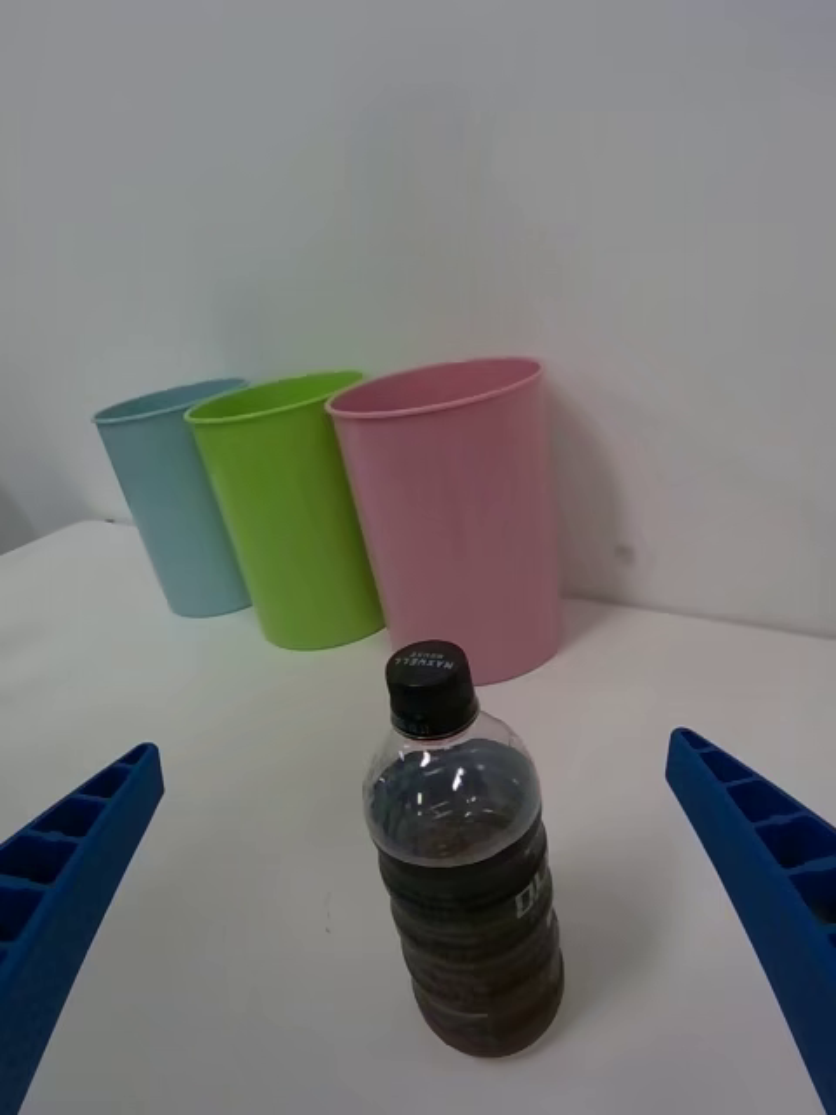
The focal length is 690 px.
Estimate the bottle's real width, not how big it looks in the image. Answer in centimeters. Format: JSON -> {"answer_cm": 6.5}
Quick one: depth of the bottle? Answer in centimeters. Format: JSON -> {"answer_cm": 23.9}
